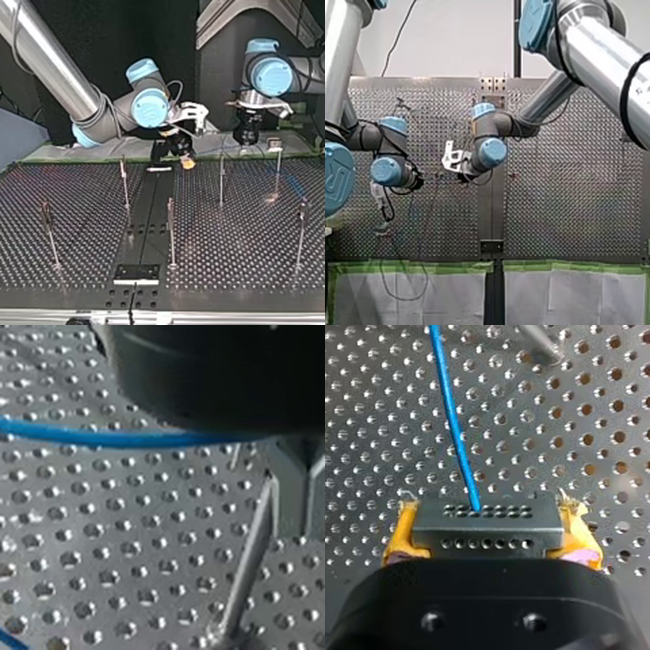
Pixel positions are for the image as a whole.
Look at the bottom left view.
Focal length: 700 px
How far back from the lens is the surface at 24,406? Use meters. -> About 0.394 meters.
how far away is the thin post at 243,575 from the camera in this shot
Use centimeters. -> The depth is 27.1 centimeters.
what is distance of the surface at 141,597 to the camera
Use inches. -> It's roughly 12.7 inches from the lens.
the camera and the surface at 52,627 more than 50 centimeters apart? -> no
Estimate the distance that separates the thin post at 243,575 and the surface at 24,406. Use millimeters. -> Best guess: 180 millimeters.
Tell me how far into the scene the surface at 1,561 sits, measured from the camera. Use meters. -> The camera is 0.319 meters from the surface at 1,561.
